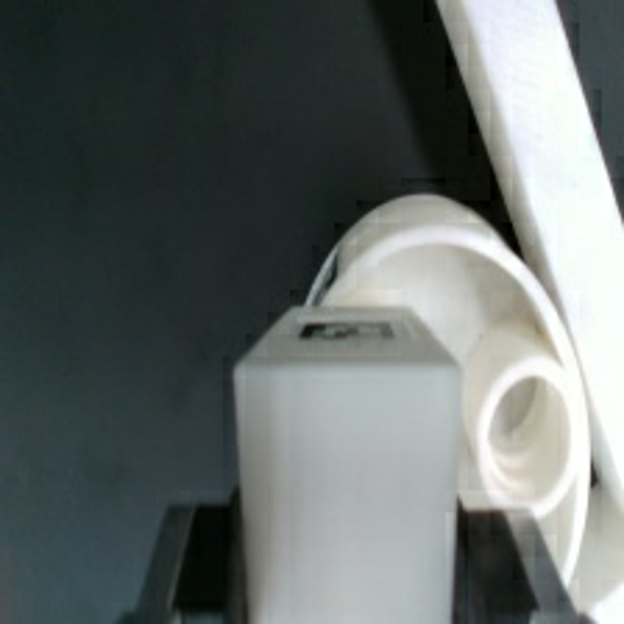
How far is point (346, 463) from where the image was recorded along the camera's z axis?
3.03 inches

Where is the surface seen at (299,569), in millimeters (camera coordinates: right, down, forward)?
(-3, 26, 79)

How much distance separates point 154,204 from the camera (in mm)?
169

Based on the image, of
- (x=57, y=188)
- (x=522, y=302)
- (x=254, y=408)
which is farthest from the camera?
(x=57, y=188)

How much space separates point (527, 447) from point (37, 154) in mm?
195

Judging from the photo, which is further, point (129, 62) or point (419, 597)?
point (129, 62)

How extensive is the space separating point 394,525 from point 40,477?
6.94 inches

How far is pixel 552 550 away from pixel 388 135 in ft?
0.32

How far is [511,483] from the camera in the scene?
0.509 ft

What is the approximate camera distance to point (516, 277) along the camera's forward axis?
134 millimetres

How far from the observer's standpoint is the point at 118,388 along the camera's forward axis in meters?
0.18

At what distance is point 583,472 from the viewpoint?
14.1cm

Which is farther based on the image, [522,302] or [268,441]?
[522,302]

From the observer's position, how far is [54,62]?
0.16 metres

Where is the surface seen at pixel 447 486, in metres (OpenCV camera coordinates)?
(0.023, 0.018, 0.077)

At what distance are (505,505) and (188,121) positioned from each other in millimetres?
136

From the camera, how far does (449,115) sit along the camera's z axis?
156 mm

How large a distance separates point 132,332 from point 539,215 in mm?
149

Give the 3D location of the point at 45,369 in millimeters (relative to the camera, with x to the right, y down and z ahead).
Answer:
(-112, 15, 183)

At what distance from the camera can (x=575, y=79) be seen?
0.12 meters

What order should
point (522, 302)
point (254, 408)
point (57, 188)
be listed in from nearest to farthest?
point (254, 408), point (522, 302), point (57, 188)

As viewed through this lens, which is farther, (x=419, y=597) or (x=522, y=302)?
(x=522, y=302)

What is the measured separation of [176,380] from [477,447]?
4.57 inches
